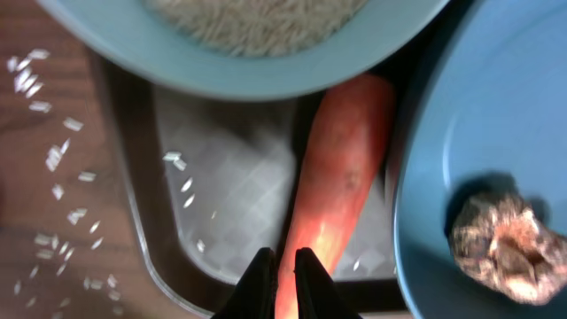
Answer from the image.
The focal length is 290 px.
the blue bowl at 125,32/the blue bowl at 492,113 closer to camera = the blue bowl at 125,32
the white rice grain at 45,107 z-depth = 12.1 cm
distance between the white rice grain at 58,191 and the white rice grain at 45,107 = 4.1 cm
